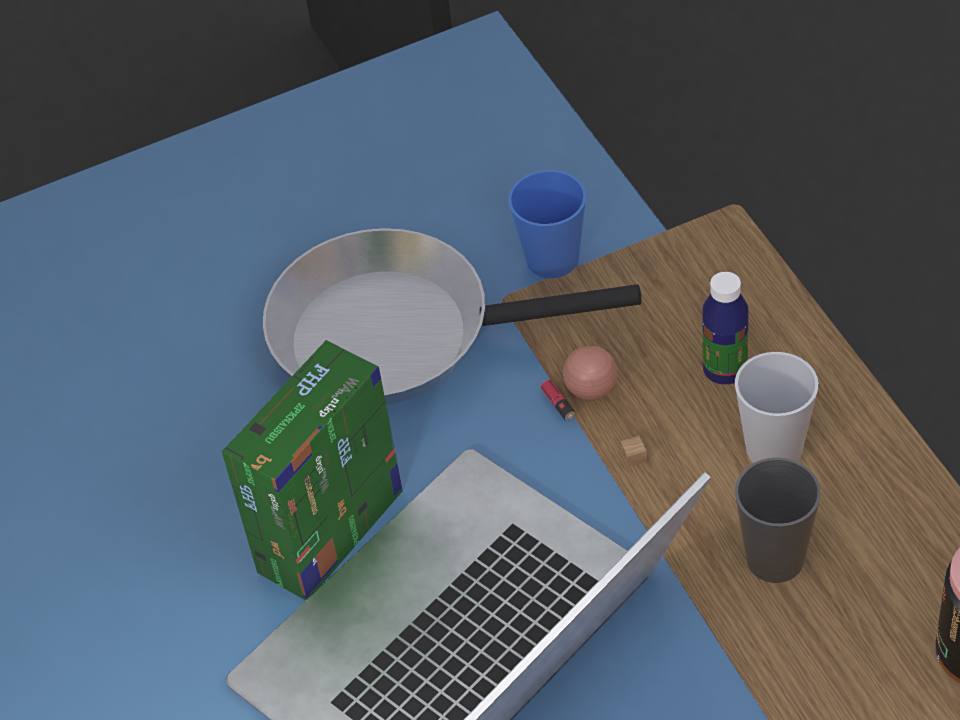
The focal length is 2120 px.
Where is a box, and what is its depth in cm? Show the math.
Pixel: (314, 469)
Endpoints: (248, 543), (384, 397)
Span in pixels = √((384 - 248)² + (543 - 397)²) = 200 px
Real span ≈ 19.6 cm
Depth = focal length · real span / span in pixels = 2120 · 19.6 / 200 = 207.8 cm
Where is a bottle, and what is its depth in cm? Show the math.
Pixel: (724, 329)
Endpoints: (702, 328), (747, 328)
Span in pixels = 747 - 702 = 45 px
Real span ≈ 4.6 cm
Depth = focal length · real span / span in pixels = 2120 · 4.6 / 45 = 216.7 cm
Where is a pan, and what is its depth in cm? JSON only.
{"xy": [399, 306], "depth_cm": 232.4}
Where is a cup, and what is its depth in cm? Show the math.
Pixel: (778, 395)
Endpoints: (775, 352), (778, 457)
Span in pixels = √((778 - 775)² + (457 - 352)²) = 105 px
Real span ≈ 10.5 cm
Depth = focal length · real span / span in pixels = 2120 · 10.5 / 105 = 212.0 cm
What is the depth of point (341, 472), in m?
2.04
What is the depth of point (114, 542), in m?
2.16
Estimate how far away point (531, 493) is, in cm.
213.6
